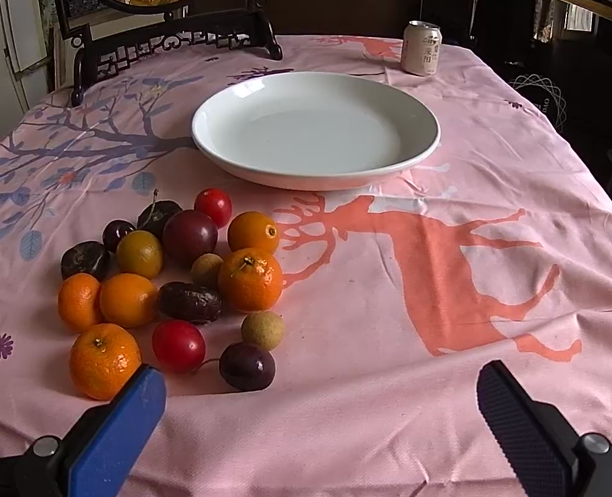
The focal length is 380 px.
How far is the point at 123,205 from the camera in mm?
319

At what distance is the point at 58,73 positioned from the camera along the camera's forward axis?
124.1 centimetres

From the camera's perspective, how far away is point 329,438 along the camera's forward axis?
0.558 feet

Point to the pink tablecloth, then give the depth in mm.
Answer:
[450, 379], 187 mm

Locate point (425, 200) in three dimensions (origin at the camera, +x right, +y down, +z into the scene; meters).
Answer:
(0.105, -0.043, 0.316)

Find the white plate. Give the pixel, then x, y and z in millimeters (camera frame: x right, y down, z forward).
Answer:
(316, 130), at (11, -129, 396)

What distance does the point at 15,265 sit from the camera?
0.867 ft

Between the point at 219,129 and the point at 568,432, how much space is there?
1.307 ft

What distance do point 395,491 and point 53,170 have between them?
0.47m

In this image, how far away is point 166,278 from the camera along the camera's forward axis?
0.26m

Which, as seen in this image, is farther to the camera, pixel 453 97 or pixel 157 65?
pixel 157 65

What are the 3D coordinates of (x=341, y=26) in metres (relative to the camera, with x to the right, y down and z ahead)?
(0.118, -0.787, 1.155)

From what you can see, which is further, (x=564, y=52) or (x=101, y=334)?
(x=564, y=52)

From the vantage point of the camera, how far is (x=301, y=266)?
26.7 centimetres

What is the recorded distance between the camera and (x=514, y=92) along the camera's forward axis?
20.35 inches

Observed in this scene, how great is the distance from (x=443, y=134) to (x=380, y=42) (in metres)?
0.45

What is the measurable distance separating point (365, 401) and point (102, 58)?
716 mm

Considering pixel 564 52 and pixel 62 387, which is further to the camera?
pixel 564 52

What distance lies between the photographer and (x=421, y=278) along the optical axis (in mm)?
256
